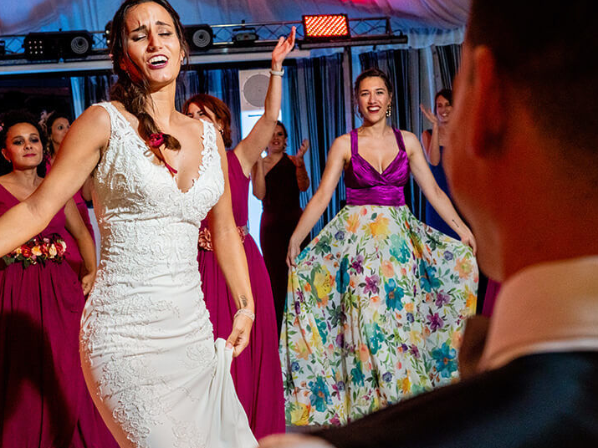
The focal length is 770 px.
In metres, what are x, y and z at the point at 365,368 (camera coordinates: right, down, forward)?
(0.36, 0.79, 4.27)

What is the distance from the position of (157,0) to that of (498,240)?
1962 mm

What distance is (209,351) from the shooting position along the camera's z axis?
2165 mm

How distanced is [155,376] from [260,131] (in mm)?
2076

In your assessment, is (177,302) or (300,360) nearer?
(177,302)

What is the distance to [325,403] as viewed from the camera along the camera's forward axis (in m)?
4.37

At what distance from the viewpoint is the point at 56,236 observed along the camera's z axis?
12.6ft

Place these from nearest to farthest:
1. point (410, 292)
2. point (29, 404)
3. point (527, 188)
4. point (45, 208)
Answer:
1. point (527, 188)
2. point (45, 208)
3. point (29, 404)
4. point (410, 292)

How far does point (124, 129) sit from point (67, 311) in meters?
1.91

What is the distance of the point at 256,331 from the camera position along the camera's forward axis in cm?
384

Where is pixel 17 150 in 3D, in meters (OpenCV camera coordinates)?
(-1.45, -0.38, 3.85)

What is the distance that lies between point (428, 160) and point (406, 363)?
2475mm

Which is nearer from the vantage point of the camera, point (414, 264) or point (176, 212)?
point (176, 212)

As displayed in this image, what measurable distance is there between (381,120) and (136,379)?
283 cm

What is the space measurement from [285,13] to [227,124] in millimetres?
7024

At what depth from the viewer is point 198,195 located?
2.21m

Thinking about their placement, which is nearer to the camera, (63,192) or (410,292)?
(63,192)

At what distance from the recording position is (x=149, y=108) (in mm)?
2242

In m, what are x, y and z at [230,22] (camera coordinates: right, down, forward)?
(-1.00, -2.95, 11.15)

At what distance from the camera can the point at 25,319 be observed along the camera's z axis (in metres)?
3.58

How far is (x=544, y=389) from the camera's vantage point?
1.49ft

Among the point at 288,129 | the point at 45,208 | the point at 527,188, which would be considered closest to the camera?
the point at 527,188

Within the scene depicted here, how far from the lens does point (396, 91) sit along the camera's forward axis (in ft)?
35.2
